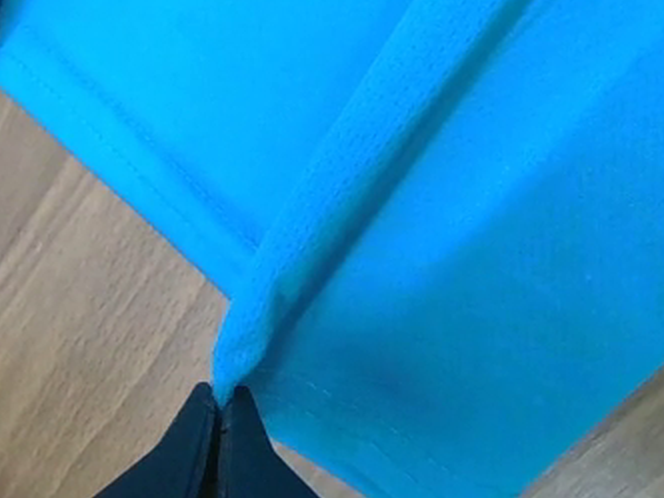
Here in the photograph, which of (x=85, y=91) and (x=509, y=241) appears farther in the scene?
(x=85, y=91)

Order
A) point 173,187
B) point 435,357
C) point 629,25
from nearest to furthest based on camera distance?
point 629,25 → point 435,357 → point 173,187

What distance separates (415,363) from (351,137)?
52mm

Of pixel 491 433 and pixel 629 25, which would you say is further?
pixel 491 433

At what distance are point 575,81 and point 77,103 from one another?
4.86 inches

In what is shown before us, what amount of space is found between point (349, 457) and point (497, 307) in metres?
0.051

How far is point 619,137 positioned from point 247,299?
0.273 ft

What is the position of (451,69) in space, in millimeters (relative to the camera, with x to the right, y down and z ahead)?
(23, -35, 161)

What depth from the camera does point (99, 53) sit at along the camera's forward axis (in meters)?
0.200

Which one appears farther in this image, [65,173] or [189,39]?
[65,173]

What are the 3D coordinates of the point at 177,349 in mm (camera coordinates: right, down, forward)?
(-43, 28, 214)

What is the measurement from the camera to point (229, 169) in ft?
0.628

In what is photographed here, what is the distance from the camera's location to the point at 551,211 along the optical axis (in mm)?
161

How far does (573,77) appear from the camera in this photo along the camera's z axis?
0.510 feet

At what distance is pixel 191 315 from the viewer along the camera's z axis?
0.688 ft

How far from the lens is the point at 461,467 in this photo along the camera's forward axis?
0.181m

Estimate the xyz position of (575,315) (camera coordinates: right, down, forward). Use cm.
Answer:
(4.9, 1.4, 16.5)

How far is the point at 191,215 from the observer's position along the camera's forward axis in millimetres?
197

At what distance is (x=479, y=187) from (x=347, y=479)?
75 millimetres

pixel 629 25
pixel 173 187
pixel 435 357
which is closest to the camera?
pixel 629 25

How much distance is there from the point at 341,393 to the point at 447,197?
0.052m

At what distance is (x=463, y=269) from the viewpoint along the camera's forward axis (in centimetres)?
16.8

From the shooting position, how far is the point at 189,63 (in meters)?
0.191
